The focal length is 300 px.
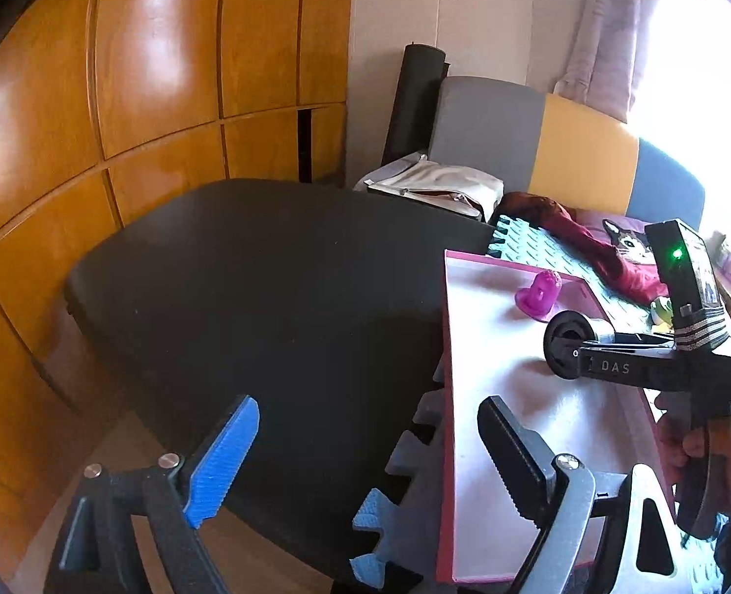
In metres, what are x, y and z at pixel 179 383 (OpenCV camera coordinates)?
(-0.165, 0.074, 0.222)

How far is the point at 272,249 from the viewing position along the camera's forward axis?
1.312 ft

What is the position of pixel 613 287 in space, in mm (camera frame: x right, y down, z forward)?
(379, -20, 348)

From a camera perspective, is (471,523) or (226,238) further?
(226,238)

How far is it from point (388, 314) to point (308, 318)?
0.078 m

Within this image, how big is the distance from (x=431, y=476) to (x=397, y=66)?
57.82 inches

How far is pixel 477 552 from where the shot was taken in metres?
0.115

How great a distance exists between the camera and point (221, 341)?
0.263m

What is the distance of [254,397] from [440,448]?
5.67 inches

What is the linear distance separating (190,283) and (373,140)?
49.89 inches

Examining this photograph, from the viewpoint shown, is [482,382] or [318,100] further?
[318,100]

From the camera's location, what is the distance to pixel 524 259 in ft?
1.254

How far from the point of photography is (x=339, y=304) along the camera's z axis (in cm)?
30.7

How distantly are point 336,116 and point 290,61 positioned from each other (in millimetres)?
415

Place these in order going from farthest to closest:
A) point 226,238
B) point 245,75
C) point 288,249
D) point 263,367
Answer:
point 245,75 → point 226,238 → point 288,249 → point 263,367

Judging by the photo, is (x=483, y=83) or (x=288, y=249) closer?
(x=288, y=249)

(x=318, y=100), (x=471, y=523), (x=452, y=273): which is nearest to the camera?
(x=471, y=523)

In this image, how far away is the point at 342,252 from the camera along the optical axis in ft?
1.286

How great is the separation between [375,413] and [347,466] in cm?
4.6

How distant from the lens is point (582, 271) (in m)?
0.377

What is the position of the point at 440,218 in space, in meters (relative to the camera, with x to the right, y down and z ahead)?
(0.127, -0.134, 0.493)

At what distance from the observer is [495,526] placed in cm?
12.8

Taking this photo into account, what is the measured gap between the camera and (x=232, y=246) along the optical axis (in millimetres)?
412
